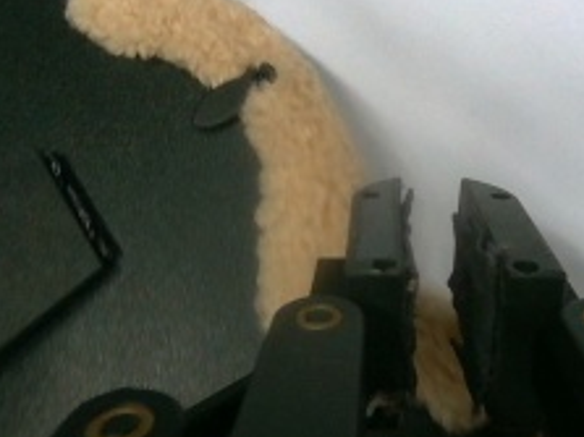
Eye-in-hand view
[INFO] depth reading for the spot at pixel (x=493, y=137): 6 inches
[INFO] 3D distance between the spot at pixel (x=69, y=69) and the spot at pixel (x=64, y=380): 3 inches
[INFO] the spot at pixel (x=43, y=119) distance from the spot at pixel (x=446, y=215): 4 inches
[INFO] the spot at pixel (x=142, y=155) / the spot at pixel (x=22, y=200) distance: 1 inch
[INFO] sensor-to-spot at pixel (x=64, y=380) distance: 4 inches
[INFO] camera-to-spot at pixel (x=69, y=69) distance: 6 inches
